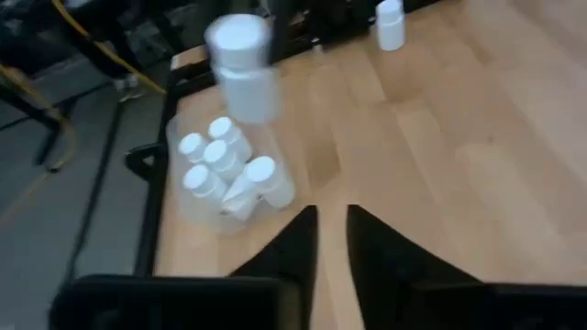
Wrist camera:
<question>Can the hand, opened 9 centimetres, get around the white bottle seen at column 268, row 175? Yes or no?</question>
<answer>yes</answer>
<question>Please estimate how far the white bottle seen at column 268, row 175 lies from the cap seen at column 237, row 35. In centimetres, please.</question>
<answer>18.7 centimetres</answer>
<question>For this image, determine the depth of the white bottle seen at column 268, row 175. In centimetres, please.</question>
<answer>34.7 centimetres</answer>
